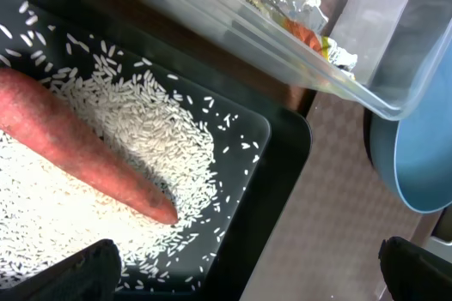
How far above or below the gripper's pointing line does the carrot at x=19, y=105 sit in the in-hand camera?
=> Up: 4 centimeters.
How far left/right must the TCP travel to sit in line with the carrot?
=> Left: 10 centimeters.
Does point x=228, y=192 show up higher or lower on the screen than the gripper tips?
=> Higher.
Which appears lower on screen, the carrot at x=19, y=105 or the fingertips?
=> The fingertips.
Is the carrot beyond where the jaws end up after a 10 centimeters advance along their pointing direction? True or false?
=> False.
